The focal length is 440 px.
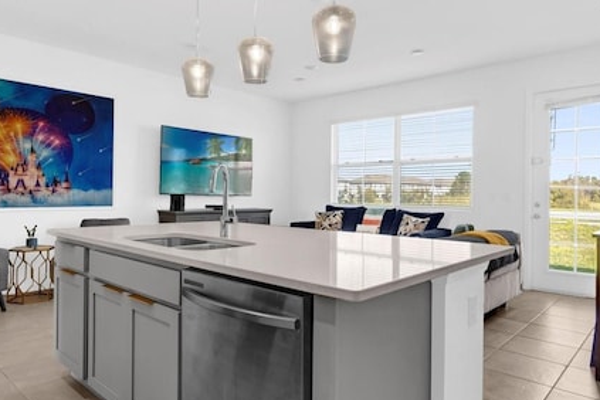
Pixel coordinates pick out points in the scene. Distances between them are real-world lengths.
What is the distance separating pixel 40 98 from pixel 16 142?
1.80 ft

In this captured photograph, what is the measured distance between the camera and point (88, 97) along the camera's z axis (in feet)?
16.6

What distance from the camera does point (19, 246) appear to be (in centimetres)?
454

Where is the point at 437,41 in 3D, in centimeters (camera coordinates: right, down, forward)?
(145, -167, 464)

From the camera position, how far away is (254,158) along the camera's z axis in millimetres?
7091

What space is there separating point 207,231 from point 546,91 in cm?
447

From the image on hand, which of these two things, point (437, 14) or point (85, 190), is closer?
point (437, 14)

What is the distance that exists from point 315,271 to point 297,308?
0.15 metres

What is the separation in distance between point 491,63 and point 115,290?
5.13 metres

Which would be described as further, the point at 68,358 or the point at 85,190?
the point at 85,190

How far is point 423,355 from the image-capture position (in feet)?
5.02

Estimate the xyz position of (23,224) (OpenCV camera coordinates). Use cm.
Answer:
(-296, 26, 457)

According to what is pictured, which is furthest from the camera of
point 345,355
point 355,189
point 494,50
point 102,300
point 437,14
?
point 355,189

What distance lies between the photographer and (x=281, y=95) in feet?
23.5

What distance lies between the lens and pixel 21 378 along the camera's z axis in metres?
2.58

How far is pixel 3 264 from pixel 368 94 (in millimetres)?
5193

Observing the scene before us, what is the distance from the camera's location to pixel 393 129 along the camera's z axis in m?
6.54

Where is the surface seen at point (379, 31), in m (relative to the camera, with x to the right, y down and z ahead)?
(0.78, -1.67, 4.34)

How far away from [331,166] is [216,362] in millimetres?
5916

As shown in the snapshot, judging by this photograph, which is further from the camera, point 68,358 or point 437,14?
point 437,14

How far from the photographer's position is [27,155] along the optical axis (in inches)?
179

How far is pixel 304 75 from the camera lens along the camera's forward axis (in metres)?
5.96

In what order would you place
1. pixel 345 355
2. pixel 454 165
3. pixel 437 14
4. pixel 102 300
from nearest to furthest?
pixel 345 355 < pixel 102 300 < pixel 437 14 < pixel 454 165
